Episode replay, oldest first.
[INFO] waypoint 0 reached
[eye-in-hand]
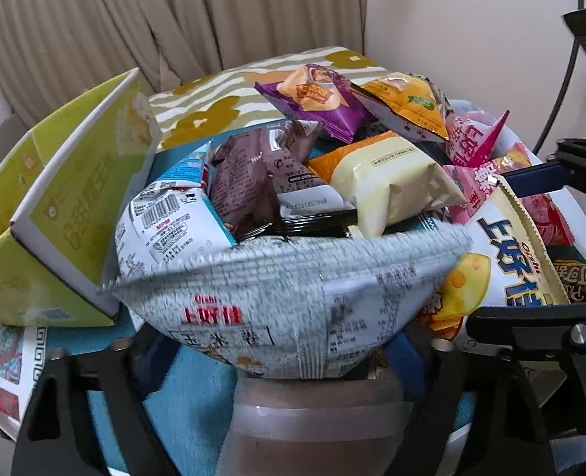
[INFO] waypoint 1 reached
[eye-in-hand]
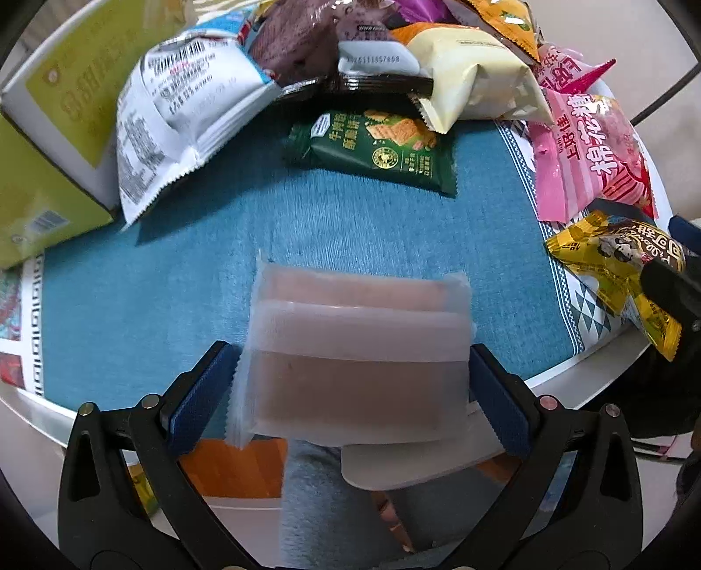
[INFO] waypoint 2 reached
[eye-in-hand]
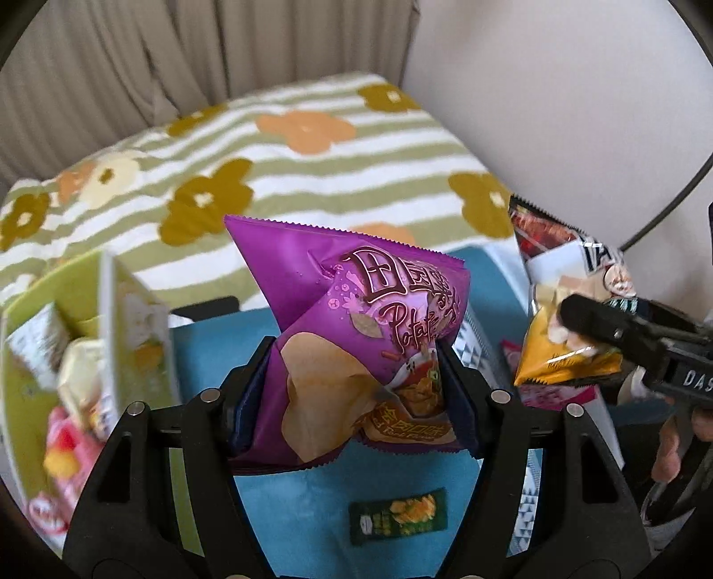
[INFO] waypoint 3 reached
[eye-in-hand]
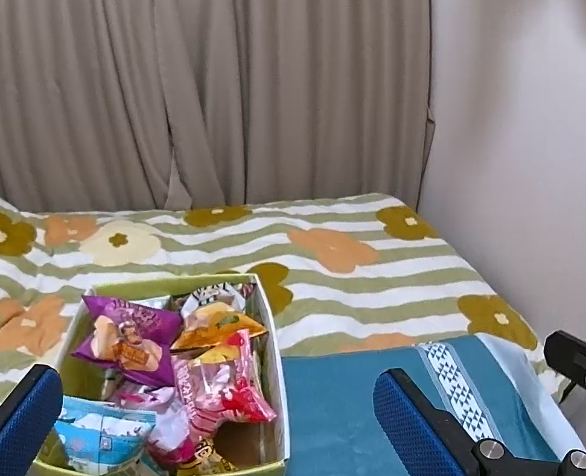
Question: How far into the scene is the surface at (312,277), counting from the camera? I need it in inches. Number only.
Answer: 45.0

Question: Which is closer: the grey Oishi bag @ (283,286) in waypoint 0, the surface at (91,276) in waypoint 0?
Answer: grey Oishi bag @ (283,286) in waypoint 0

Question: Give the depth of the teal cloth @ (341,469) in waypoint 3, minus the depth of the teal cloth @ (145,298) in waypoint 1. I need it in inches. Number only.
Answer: 11.5

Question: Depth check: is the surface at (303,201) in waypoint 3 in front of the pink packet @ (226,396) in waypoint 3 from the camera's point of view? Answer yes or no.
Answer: no

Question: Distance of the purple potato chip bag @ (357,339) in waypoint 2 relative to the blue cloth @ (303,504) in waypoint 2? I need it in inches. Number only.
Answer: 9.6

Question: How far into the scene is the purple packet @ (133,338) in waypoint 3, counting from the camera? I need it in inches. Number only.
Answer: 16.8

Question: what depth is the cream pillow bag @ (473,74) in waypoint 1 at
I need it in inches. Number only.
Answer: 4.6

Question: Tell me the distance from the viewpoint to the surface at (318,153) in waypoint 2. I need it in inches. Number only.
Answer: 29.5

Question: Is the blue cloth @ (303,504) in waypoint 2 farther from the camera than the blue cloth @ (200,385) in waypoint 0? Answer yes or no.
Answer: yes

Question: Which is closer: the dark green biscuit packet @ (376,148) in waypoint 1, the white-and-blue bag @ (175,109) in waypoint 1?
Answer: white-and-blue bag

